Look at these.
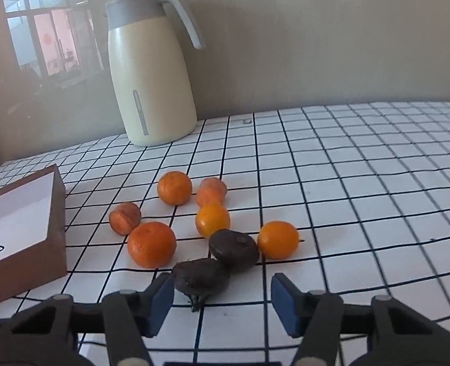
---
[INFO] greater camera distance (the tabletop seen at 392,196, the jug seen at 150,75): the jug
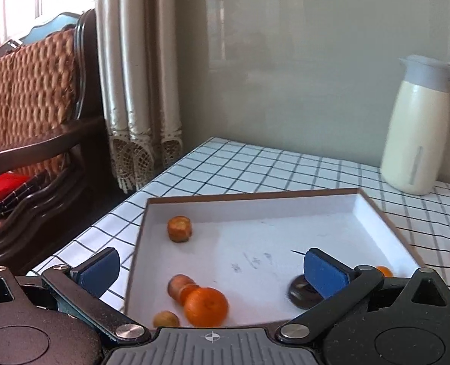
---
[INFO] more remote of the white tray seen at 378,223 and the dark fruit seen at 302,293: the white tray
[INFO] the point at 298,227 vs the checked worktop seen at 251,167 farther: the checked worktop seen at 251,167
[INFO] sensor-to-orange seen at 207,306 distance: 0.239 metres
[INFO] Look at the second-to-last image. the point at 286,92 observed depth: 0.560 metres
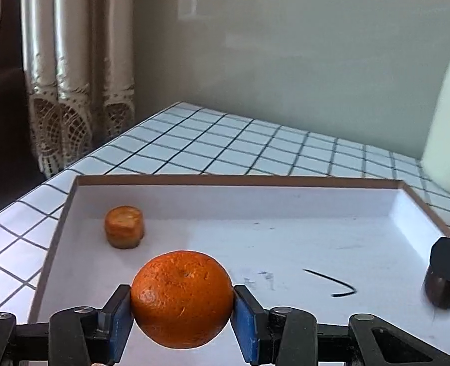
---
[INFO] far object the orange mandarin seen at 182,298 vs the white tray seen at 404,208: the white tray
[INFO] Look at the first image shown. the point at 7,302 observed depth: 0.231 metres
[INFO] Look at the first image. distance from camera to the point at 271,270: 0.230 metres
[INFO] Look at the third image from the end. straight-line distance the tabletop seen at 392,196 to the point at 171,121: 0.352 metres
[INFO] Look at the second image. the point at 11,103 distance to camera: 0.840 metres
